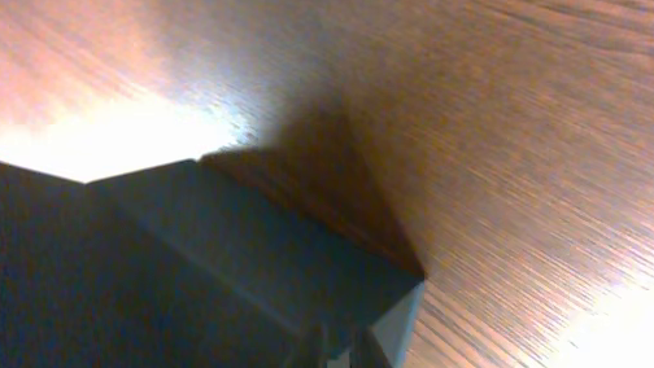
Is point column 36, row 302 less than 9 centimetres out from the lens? Nope.
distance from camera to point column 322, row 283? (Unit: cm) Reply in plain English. Approximately 20.8 centimetres.
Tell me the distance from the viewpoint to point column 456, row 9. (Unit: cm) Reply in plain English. About 17.9 centimetres from the camera.
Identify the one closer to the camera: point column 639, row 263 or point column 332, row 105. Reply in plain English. Point column 639, row 263 is nearer the lens.
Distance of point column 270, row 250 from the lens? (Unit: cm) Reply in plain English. 22.9 centimetres or so.
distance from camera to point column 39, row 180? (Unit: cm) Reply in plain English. Approximately 24.9 centimetres.
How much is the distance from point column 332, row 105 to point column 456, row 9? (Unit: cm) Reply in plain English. roughly 8.2 centimetres
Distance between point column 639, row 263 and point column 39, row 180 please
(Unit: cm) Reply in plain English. My estimate is 30.6 centimetres.
